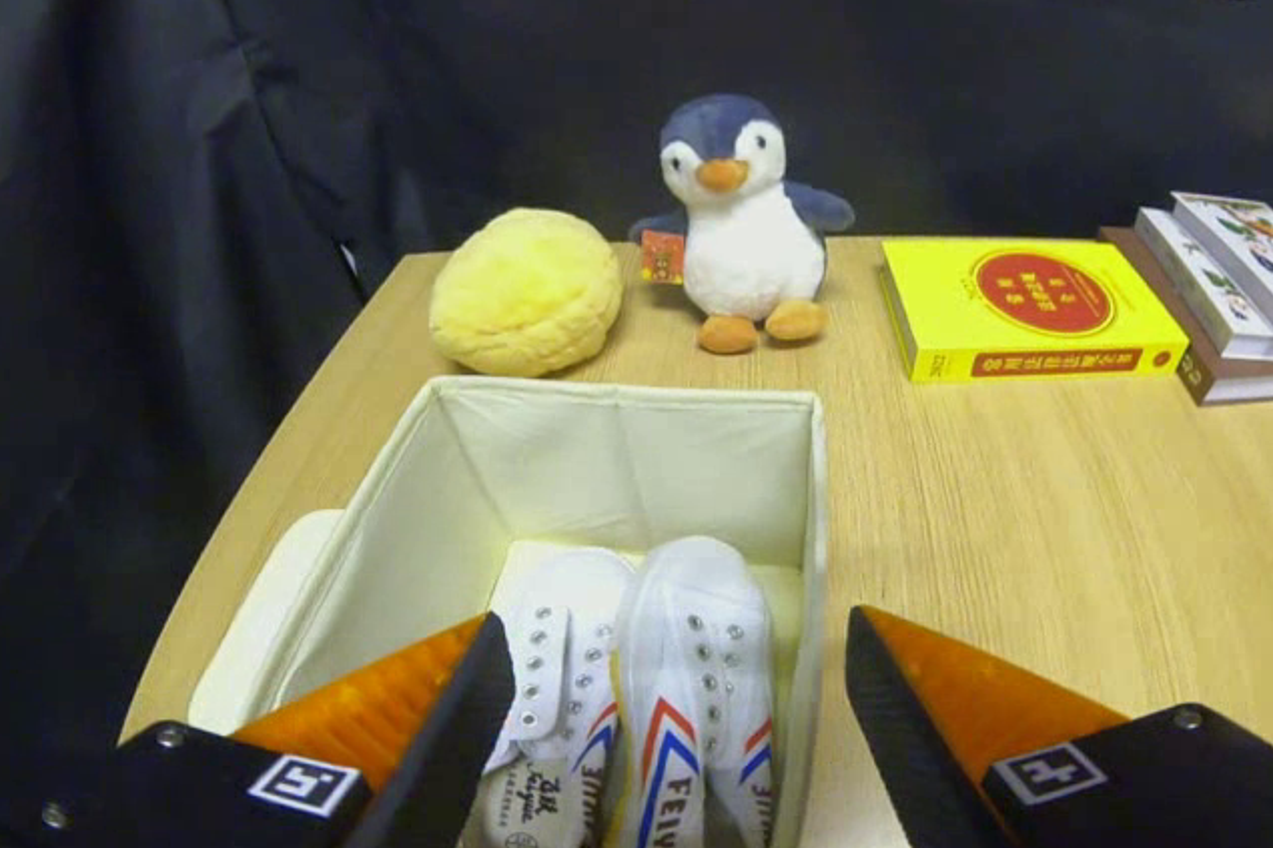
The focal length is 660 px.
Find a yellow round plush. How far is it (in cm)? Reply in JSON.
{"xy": [526, 293], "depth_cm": 50.1}
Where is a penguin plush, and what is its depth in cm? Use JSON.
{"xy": [738, 223], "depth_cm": 52.0}
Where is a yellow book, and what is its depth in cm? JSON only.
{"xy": [1023, 307], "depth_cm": 51.8}
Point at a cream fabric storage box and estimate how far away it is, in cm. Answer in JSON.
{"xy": [572, 434], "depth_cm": 32.6}
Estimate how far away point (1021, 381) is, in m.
0.497
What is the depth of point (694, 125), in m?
0.484
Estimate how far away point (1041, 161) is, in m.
0.683
